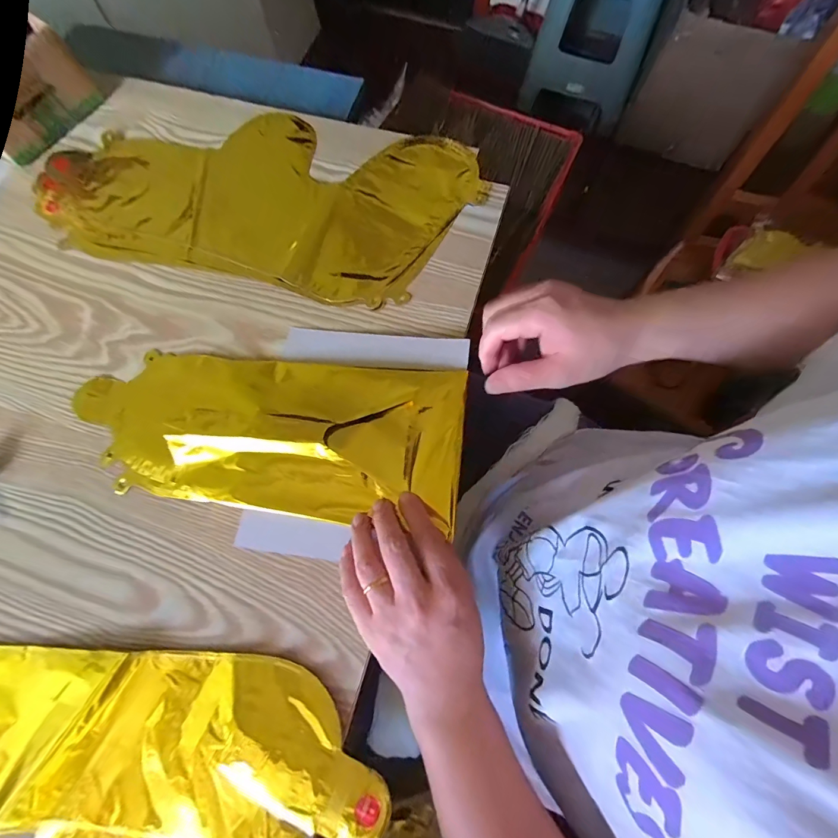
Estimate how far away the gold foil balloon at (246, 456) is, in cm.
32.3
